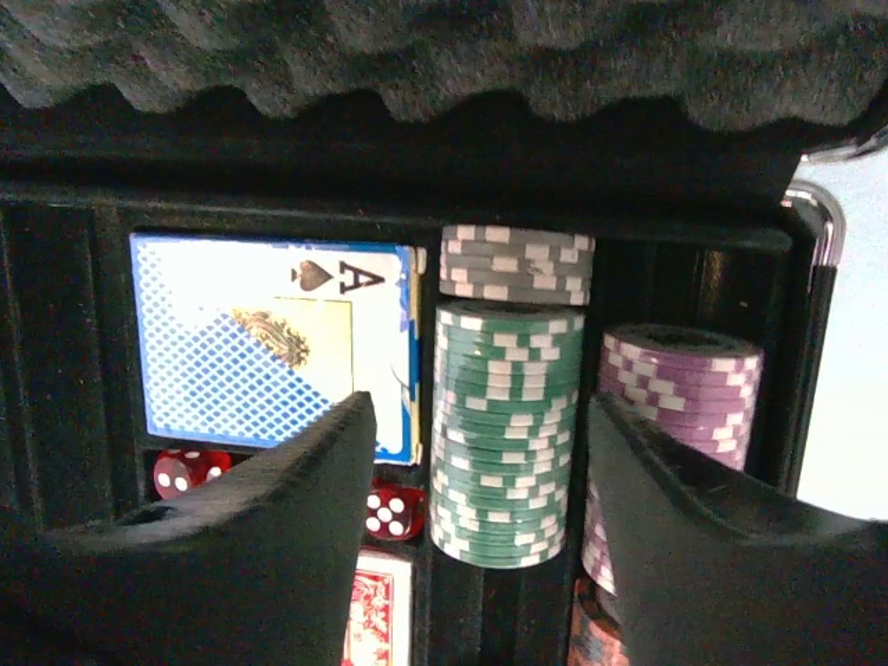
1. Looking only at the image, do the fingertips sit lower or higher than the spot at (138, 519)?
The fingertips are higher in the image.
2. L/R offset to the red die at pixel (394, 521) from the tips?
2.6 centimetres left or so.
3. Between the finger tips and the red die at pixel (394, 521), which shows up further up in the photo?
The finger tips are further up in the photo.
